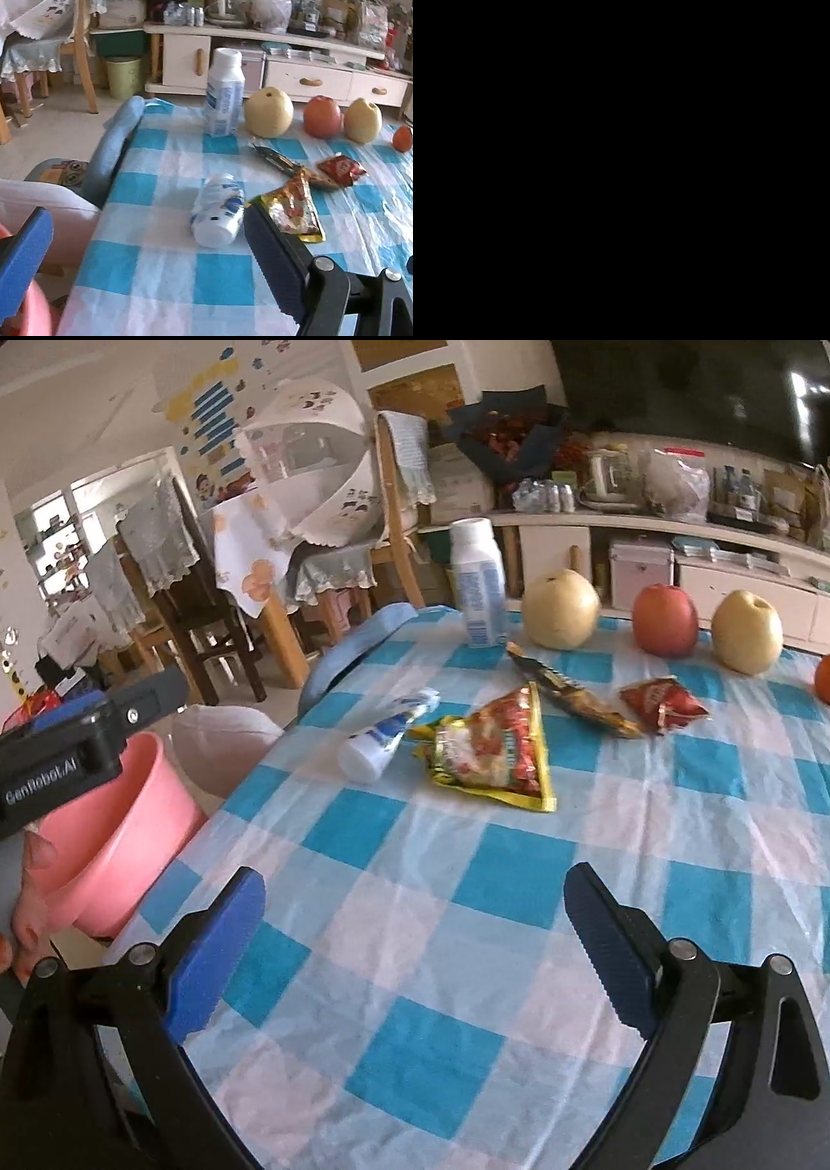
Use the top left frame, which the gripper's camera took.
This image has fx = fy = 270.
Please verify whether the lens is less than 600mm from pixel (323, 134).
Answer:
yep
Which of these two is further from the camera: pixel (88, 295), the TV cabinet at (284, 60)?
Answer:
TV cabinet at (284, 60)
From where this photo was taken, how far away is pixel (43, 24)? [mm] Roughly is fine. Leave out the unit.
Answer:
921
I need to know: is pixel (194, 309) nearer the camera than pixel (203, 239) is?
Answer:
yep
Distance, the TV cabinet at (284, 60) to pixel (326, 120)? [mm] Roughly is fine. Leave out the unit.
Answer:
1038
